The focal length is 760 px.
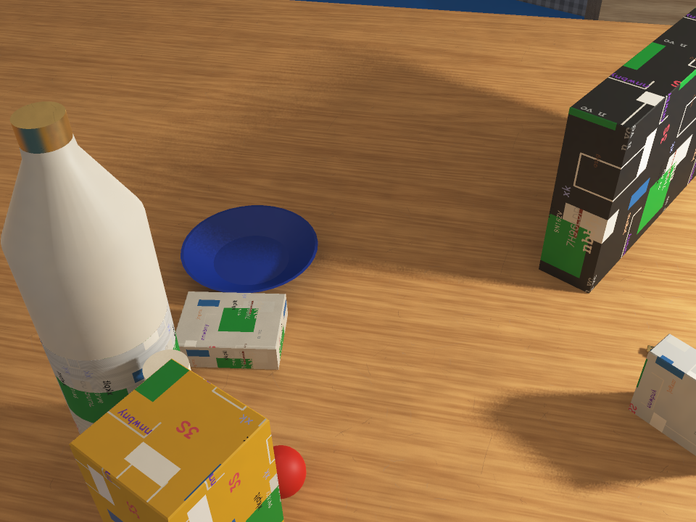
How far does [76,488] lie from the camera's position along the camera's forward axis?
1.967ft

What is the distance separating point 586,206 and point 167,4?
0.906 meters

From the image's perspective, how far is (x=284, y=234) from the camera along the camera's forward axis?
82.0cm

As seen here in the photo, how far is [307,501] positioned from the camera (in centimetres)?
58.6

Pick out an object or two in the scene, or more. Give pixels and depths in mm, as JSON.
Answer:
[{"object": "bottle", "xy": [83, 266], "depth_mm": 445}]

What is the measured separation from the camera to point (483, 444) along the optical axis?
2.040 feet

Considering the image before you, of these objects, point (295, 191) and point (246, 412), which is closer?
point (246, 412)

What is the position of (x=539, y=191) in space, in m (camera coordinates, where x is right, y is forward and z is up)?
(0.223, 0.883, 0.080)

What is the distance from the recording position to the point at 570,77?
3.573ft

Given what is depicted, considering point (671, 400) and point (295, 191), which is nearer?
point (671, 400)

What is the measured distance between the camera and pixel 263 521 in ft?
1.380

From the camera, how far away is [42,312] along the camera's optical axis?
470 millimetres

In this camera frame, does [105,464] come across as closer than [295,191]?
Yes

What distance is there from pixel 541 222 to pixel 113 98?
62.1 cm

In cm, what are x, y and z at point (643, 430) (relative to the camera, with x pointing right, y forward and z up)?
(24.5, 62.9, -14.0)

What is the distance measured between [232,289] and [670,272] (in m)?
0.443

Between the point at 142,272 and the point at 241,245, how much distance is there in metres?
0.336

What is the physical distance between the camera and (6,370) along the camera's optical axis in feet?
2.278
